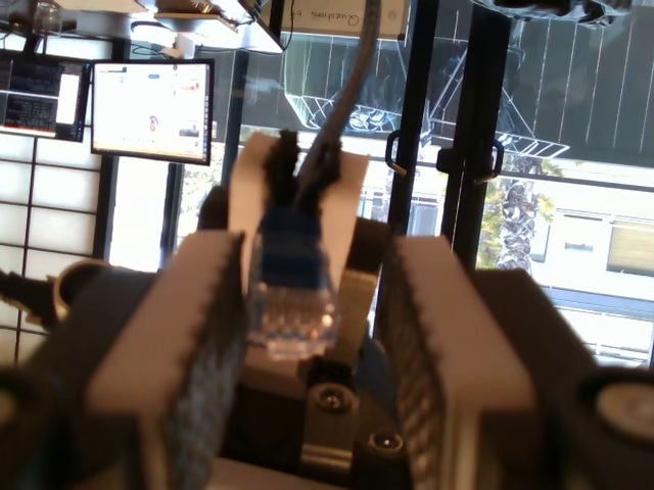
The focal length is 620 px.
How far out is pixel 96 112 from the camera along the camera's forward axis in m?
2.12

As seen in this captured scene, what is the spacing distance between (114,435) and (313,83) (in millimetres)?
2918

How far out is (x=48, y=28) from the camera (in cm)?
204.5

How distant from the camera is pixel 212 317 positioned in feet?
0.28

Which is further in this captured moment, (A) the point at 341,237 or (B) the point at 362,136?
(B) the point at 362,136

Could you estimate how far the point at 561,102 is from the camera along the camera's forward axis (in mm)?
2928

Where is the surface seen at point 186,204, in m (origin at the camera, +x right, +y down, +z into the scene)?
(-0.646, -0.208, 2.909)

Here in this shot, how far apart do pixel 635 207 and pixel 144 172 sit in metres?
2.35

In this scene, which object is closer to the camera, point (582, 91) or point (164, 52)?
point (164, 52)

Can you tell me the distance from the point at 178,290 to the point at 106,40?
93.84 inches

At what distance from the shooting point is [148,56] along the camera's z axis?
89.85 inches

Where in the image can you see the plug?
[293, 296]

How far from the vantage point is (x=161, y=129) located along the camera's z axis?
2.02 m

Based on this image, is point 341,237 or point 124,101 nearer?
point 341,237

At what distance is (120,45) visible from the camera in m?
2.26

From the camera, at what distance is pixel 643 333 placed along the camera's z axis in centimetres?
323.8

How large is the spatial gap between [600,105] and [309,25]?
151.6cm

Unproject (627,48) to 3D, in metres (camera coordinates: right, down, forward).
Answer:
(1.400, -0.927, 2.896)
